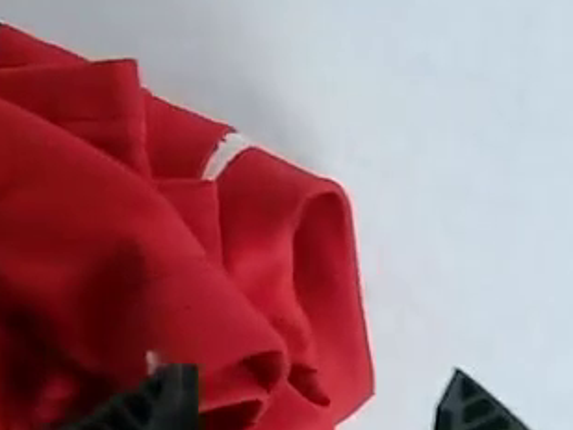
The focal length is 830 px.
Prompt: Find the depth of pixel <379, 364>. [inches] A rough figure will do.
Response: 8 in.

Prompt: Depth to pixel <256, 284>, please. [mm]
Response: 158 mm.

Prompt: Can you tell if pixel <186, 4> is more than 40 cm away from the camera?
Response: No.

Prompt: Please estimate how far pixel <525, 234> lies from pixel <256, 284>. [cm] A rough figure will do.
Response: 7 cm.

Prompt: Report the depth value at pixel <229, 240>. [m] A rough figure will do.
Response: 0.16 m.

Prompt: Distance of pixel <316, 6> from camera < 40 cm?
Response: Yes.

